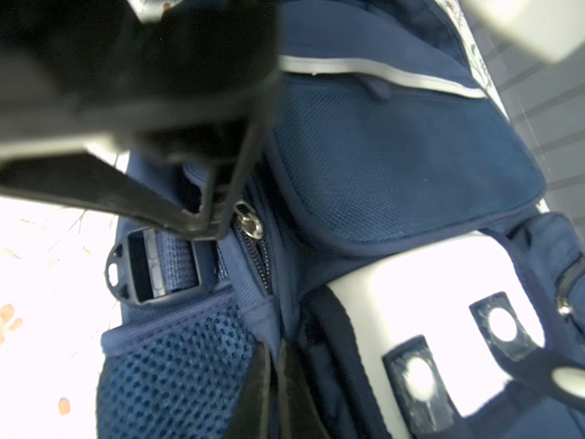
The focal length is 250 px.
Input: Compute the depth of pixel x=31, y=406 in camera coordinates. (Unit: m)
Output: 0.110 m
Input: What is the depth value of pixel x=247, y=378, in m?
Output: 0.073 m
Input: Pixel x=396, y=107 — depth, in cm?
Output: 15.7 cm
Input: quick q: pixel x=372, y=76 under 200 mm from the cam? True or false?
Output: True
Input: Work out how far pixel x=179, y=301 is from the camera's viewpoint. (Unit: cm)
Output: 9.2 cm
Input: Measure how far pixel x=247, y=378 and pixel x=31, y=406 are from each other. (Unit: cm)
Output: 12.2 cm
